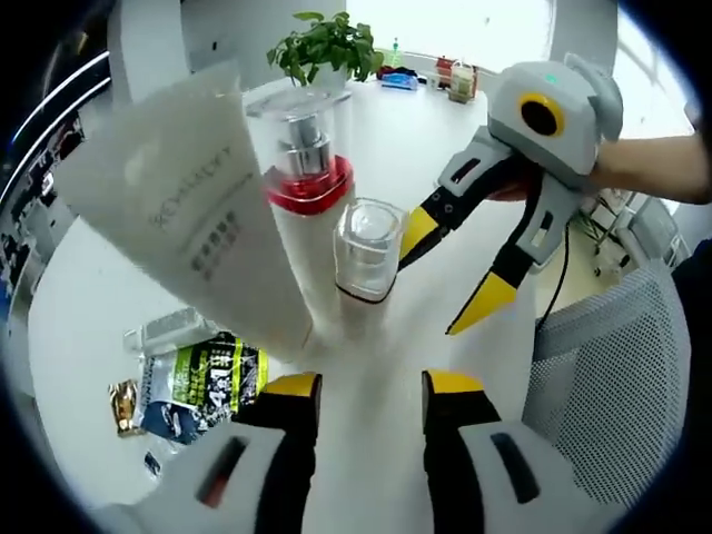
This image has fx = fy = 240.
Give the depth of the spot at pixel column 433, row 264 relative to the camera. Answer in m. It's roughly 0.24 m from the lens.
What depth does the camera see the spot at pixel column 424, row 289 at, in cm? It's about 22 cm away.
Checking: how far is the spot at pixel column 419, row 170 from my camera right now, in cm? Looks like 34 cm.
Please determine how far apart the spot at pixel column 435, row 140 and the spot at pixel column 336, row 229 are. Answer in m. My estimate is 0.44 m.
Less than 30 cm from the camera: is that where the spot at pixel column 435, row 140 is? No
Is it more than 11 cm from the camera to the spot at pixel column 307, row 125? No
